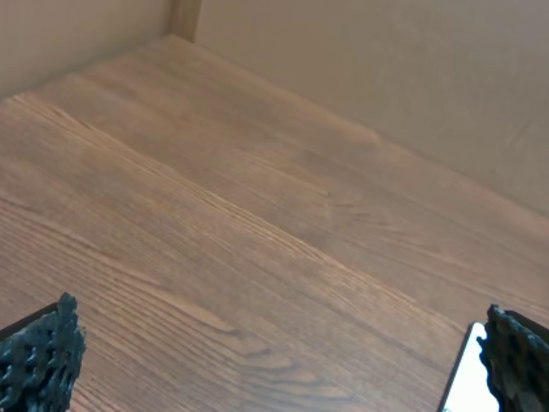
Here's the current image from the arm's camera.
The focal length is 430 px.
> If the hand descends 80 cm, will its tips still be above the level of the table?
No.
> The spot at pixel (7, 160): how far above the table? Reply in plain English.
Its height is 0.0 cm.
